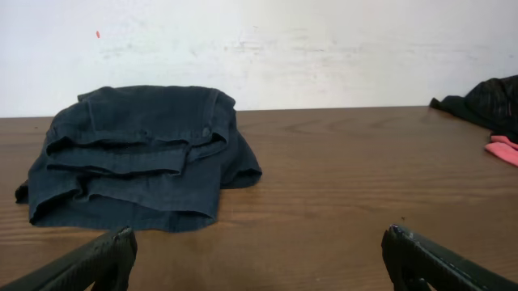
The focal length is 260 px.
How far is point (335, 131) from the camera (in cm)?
55.1
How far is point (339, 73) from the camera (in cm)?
61.7
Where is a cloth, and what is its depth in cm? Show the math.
Position in the image: (144, 150)
Opposite edges: (39, 156), (255, 160)
Size in the image = √((255 - 39)² + (160 - 156)²) = 216 px
Real size ≈ 27.7 cm
Depth = focal length × real size / size in the image = 260 × 27.7 / 216 = 33.3 cm
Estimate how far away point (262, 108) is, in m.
0.63
